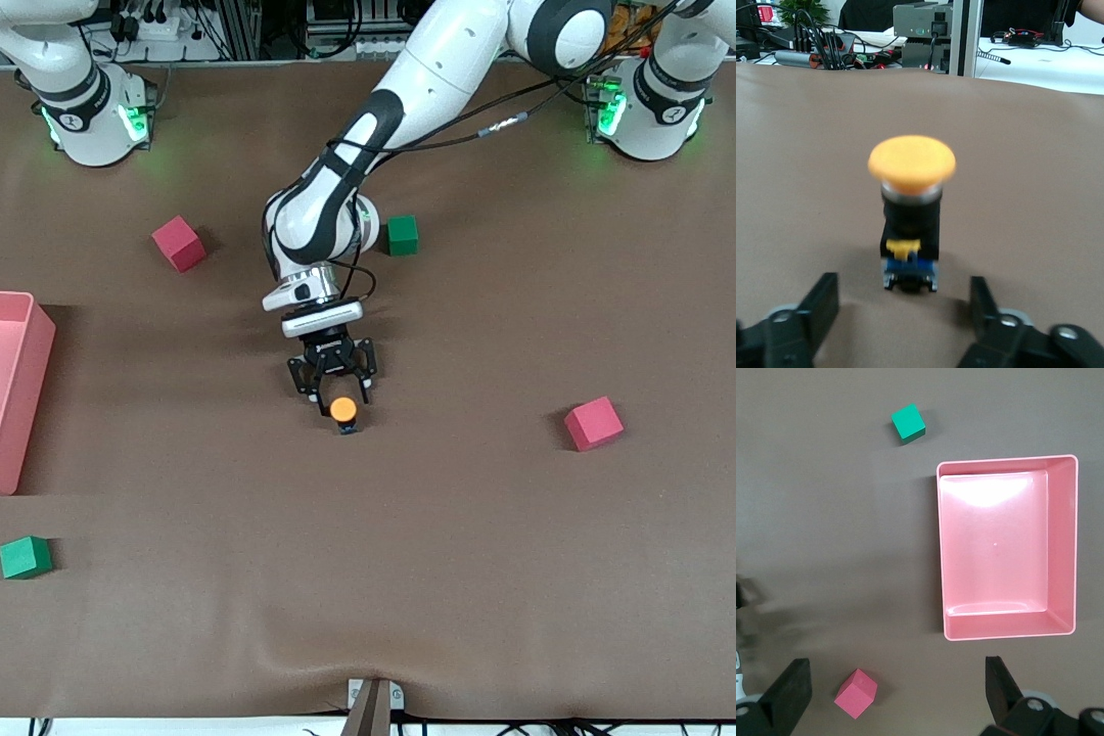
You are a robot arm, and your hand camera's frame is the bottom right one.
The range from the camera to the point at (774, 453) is 0.604m.
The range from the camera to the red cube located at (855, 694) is 0.605m.
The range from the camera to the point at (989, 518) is 0.614m.
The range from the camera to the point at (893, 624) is 0.651m.
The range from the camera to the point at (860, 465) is 0.605m.
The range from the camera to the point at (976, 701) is 0.674m.
